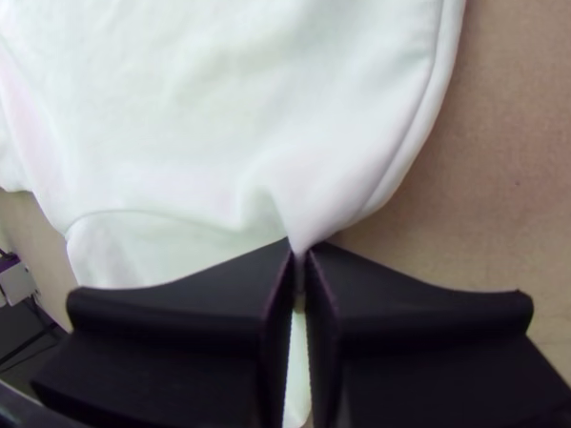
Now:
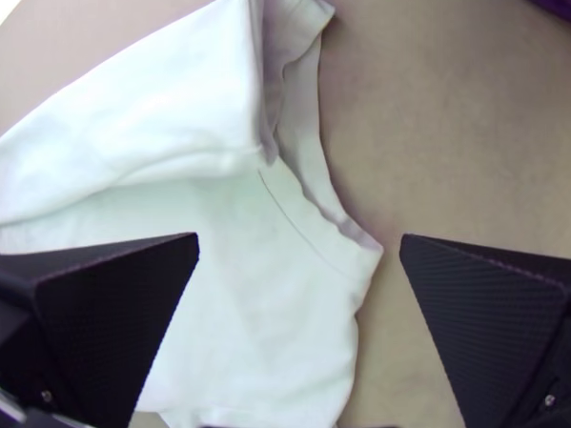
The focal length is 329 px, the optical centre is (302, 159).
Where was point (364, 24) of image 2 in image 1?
out of view
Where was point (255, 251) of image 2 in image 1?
out of view
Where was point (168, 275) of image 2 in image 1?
on the gripper
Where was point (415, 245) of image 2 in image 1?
on the gripper
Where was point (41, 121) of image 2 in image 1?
out of view
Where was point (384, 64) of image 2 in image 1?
out of view
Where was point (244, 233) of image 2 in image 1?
out of view
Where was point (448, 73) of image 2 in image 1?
out of view
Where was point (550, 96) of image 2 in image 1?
out of view
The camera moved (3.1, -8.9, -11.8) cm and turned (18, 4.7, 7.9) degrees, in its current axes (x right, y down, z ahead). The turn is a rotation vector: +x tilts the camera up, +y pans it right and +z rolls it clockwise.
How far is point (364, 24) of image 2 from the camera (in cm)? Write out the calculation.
Match in image 1: out of view, so can't triangulate
Estimated depth ≈ 20.3 cm
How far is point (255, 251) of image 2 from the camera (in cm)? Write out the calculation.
Match in image 1: out of view, so can't triangulate
Estimated depth ≈ 22.7 cm
